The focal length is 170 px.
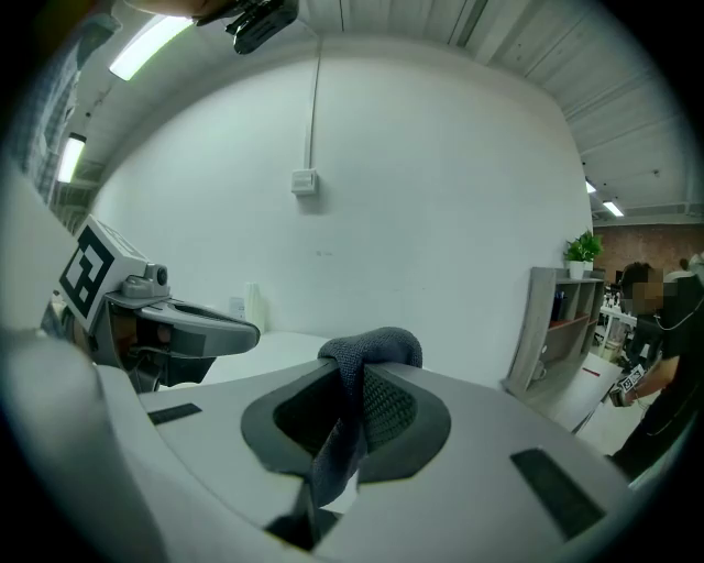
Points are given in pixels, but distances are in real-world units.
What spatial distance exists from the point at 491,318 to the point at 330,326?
708 mm

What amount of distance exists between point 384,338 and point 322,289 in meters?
0.535

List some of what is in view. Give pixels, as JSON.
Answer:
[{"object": "tube light", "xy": [149, 45]}]

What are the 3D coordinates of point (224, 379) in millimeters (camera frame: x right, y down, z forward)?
(-334, 269, 334)

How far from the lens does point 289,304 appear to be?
0.637m

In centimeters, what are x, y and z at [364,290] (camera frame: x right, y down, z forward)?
(4.8, 4.8, 61.5)

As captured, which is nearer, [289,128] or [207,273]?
[289,128]

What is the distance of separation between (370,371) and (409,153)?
0.743 meters

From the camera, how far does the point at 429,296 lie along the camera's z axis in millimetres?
606

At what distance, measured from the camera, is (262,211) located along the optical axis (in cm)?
60.0

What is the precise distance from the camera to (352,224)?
59.0 centimetres

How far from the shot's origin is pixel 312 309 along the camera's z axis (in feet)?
2.077

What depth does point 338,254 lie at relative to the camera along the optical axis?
606 mm

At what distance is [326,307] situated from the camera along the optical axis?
24.78 inches

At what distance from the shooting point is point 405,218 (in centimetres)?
57.8

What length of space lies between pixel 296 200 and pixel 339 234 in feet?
0.715
